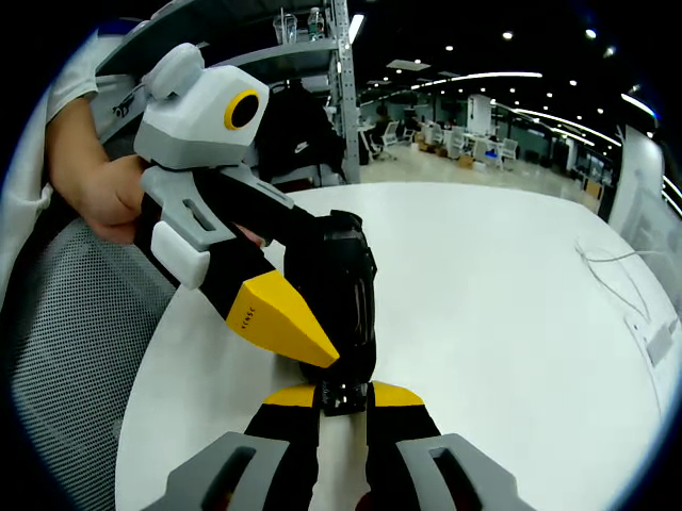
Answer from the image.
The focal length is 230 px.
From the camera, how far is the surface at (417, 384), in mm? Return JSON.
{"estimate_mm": 133}

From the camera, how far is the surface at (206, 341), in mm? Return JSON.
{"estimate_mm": 172}

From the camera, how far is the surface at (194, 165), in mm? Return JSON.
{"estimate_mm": 98}

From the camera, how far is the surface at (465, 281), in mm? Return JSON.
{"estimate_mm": 204}

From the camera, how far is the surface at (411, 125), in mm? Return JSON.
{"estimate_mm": 4342}

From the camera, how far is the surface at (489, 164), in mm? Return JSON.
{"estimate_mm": 3298}

